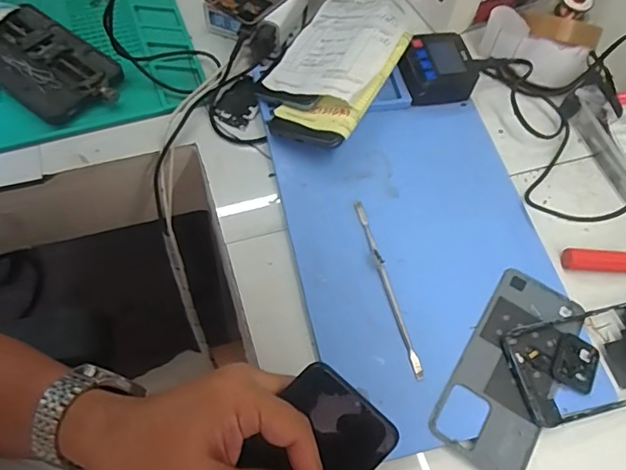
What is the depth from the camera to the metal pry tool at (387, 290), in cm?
42.2
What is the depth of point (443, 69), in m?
0.509
